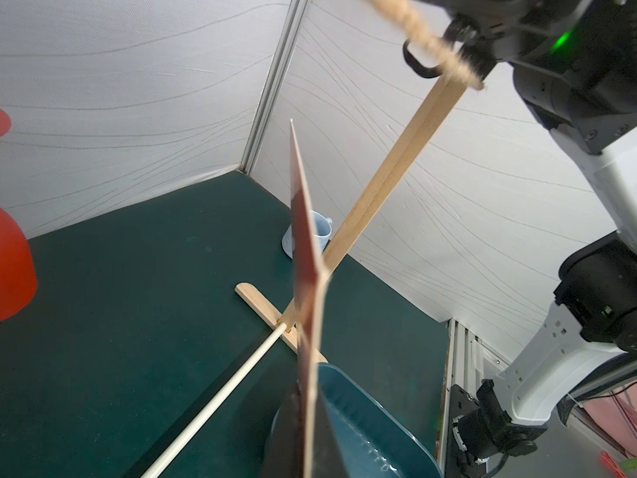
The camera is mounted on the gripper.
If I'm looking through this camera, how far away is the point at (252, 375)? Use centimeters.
The point at (252, 375) sits about 45.3 cm away.
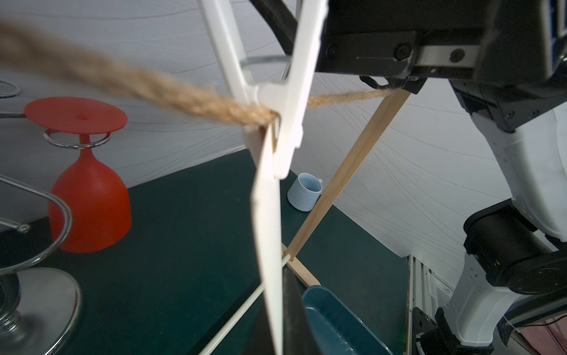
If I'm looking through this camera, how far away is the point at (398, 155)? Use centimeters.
The point at (398, 155) sits about 65.9 cm away.
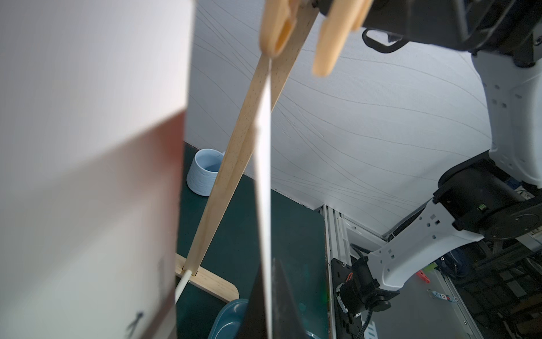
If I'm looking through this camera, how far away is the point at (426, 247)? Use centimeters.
The point at (426, 247) sits about 34.6 cm away.
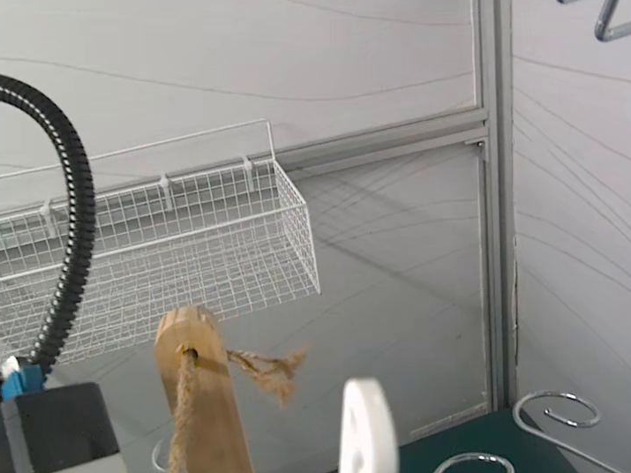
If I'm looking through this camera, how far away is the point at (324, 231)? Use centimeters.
The point at (324, 231) sits about 69.3 cm away.
